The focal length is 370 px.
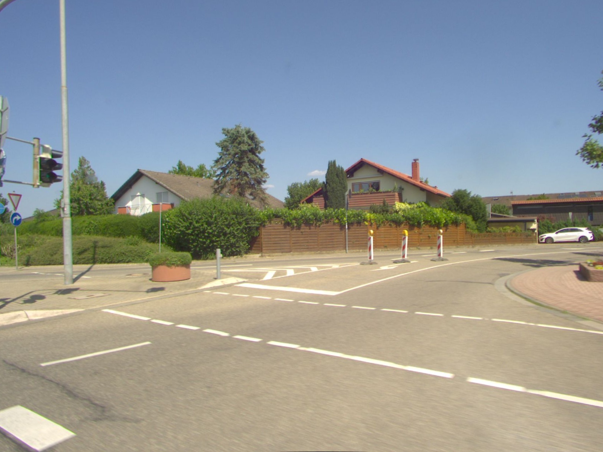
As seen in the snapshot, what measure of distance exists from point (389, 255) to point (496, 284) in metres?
11.4

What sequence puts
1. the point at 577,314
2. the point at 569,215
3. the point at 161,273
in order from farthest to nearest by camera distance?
the point at 569,215 > the point at 161,273 > the point at 577,314

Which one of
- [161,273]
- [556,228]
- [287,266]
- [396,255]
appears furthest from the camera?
[556,228]

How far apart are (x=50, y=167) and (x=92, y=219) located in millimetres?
22528

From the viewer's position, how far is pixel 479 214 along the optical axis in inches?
1119

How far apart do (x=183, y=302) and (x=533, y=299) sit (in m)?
8.04

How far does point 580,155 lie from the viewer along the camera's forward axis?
1515 centimetres

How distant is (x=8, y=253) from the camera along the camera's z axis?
2326 cm

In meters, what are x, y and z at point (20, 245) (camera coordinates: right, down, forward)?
(-16.84, 1.11, 23.17)

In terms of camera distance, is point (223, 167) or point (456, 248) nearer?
point (223, 167)

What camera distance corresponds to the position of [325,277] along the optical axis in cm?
1277

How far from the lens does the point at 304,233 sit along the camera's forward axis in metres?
22.7

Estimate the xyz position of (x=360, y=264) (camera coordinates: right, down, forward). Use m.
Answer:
(2.80, 1.74, 17.17)

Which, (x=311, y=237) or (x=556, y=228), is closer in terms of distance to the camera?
(x=311, y=237)

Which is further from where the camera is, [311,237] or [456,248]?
[456,248]

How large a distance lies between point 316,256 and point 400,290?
12.5 metres

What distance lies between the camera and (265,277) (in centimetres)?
1302

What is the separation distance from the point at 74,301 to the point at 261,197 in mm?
17111

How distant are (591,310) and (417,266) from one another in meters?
9.36

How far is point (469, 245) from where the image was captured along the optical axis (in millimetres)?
27369

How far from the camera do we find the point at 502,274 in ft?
44.6

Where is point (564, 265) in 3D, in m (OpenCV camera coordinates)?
(11.71, 1.70, 15.83)

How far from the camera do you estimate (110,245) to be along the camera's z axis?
20.0 meters
